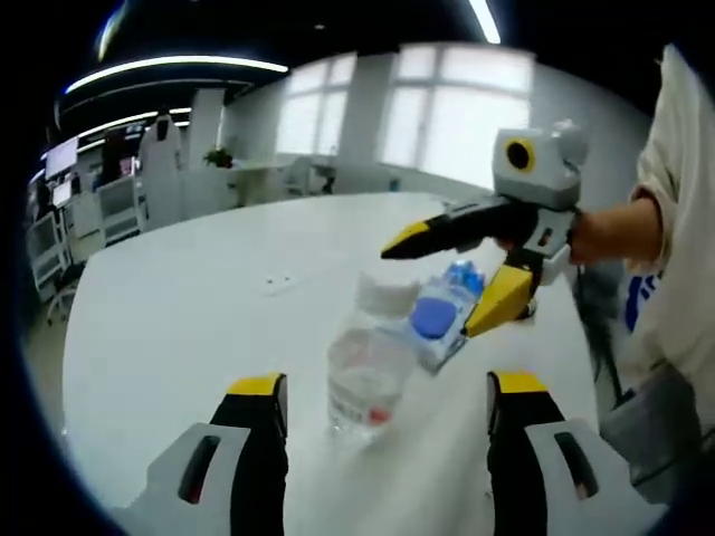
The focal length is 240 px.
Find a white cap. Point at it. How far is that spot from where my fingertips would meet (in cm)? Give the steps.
Where the fingertips would meet: at (376, 367), depth ≈ 12.4 cm
White cap: at (388, 284), depth ≈ 11.4 cm
Forward = object depth − fingertip depth = 11.4 − 12.4 = -1.0 cm
Right of the fingertips ≈ 0.6 cm
Down from the fingertips ≈ -4.6 cm
Distance = √(forward² + right² + down²) = √((-1.0)² + 0.6² + (-4.6)²) = 4.7 cm
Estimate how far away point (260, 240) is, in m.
0.56
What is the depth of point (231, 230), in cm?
58.6
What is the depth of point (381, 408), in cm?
14.1
